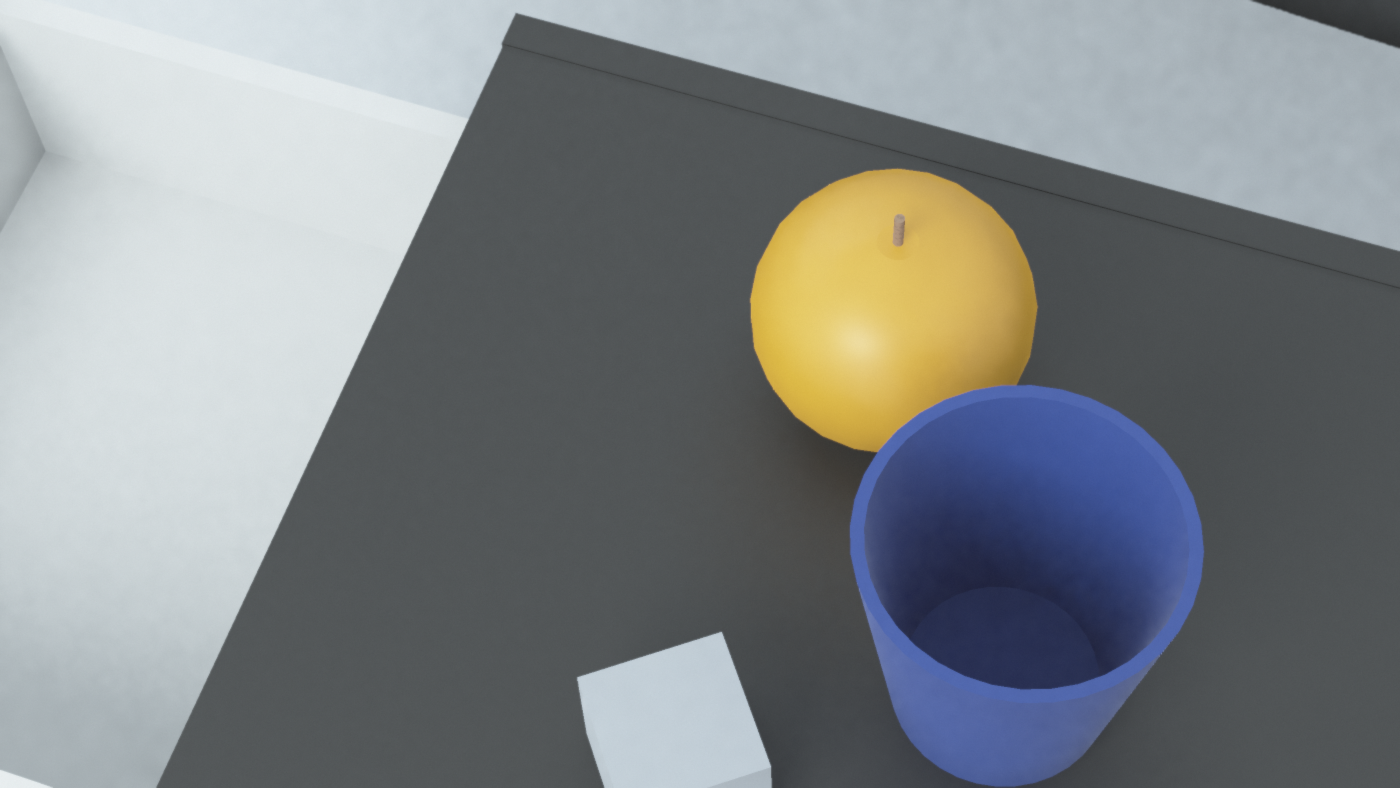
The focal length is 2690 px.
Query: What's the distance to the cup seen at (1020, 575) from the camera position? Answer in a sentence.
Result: The cup seen at (1020, 575) is at a depth of 64.0 centimetres.
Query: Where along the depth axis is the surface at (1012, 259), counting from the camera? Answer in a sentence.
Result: The surface at (1012, 259) sits 63.3 centimetres from the camera.
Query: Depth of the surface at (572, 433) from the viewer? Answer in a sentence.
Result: From the lens, the surface at (572, 433) is about 67.3 centimetres away.
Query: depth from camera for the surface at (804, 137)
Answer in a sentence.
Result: The distance from the camera to the surface at (804, 137) is 71.4 centimetres.
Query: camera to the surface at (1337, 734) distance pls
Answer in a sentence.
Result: Seen from the camera, the surface at (1337, 734) lies at a depth of 62.9 centimetres.
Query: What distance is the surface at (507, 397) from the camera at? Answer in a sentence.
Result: The scene depth at the surface at (507, 397) is 67.9 centimetres.
